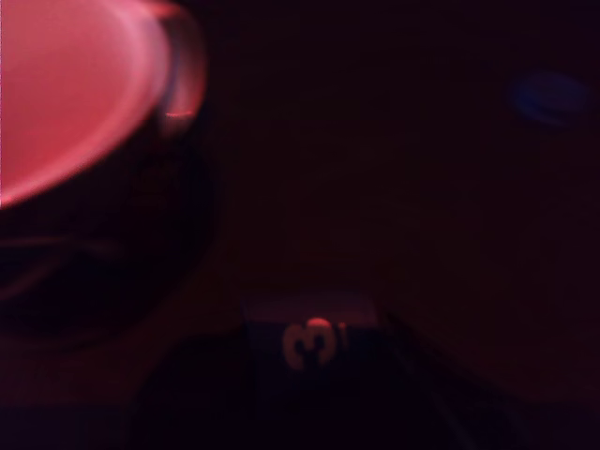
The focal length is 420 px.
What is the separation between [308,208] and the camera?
0.551 ft

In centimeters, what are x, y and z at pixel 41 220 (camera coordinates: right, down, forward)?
(-5.1, -0.2, 8.3)

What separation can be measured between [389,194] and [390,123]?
0.139 ft

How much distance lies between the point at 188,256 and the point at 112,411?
5.4 centimetres

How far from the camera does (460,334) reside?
14.2cm

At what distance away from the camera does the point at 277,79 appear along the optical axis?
21.1 cm

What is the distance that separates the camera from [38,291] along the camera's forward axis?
0.10m

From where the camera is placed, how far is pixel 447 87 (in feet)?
0.69

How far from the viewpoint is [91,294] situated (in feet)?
0.39

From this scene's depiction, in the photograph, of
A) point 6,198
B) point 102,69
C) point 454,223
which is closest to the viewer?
point 6,198

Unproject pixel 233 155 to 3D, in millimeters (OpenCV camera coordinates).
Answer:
(-30, -32, 182)

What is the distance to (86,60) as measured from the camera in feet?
0.41

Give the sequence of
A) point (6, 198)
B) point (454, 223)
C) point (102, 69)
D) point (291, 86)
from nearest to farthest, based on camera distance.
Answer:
point (6, 198) < point (102, 69) < point (454, 223) < point (291, 86)

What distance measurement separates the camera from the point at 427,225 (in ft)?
0.54

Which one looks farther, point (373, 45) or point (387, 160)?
point (373, 45)

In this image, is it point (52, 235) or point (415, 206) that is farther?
point (415, 206)

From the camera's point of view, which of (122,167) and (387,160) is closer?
(122,167)

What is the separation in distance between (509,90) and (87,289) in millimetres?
207

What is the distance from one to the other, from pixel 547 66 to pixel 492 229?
0.388 ft

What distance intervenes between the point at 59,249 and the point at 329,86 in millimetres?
153

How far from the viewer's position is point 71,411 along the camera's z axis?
12.3 centimetres

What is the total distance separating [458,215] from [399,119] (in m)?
0.06

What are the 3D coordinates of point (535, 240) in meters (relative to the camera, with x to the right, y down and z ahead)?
(0.090, 0.004, 0.164)
